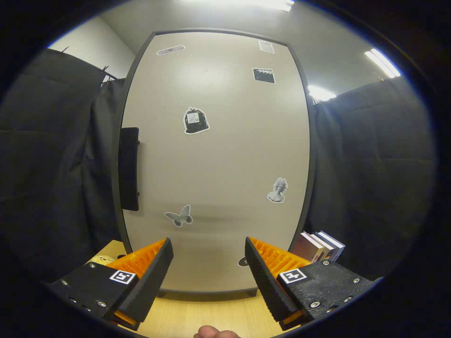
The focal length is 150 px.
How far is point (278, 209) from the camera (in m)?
0.268
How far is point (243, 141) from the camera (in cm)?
24.1
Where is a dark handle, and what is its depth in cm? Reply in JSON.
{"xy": [129, 133], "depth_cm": 19.3}
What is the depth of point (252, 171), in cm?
25.0
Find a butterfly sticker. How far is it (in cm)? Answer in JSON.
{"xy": [182, 218], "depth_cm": 25.4}
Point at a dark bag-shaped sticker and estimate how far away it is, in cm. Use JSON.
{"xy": [194, 118], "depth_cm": 22.8}
